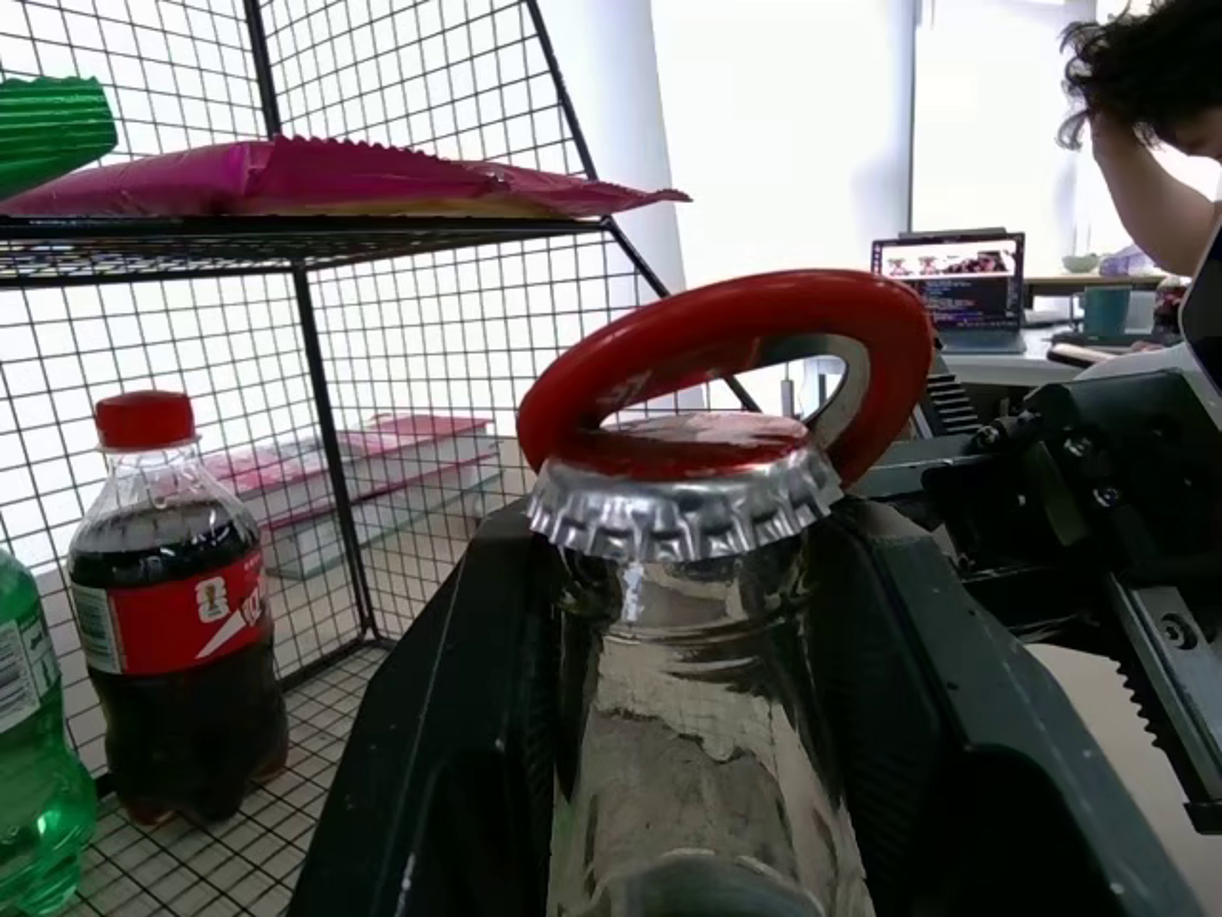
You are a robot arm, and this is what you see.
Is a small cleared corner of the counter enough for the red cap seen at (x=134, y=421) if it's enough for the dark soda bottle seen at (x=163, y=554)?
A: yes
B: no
A: yes
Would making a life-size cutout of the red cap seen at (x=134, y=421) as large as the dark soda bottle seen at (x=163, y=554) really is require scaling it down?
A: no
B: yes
A: no
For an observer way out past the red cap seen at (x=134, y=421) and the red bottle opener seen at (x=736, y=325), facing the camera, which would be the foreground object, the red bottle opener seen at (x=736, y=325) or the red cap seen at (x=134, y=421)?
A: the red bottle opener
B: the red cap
B: the red cap
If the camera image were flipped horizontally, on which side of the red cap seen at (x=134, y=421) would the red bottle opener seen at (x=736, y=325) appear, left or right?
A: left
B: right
A: left
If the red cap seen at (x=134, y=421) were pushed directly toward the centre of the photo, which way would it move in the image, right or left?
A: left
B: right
B: right
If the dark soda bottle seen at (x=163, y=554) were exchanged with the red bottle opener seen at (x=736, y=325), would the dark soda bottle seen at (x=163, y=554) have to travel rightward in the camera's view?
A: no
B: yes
B: yes
